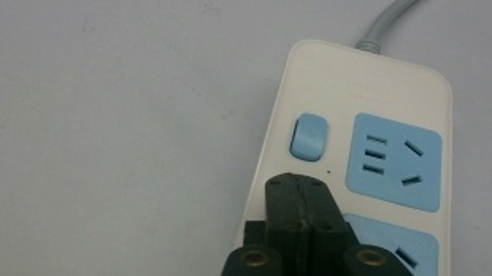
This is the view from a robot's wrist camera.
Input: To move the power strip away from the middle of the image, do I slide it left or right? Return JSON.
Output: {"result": "right"}
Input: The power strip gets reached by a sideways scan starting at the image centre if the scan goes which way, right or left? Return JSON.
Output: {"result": "right"}
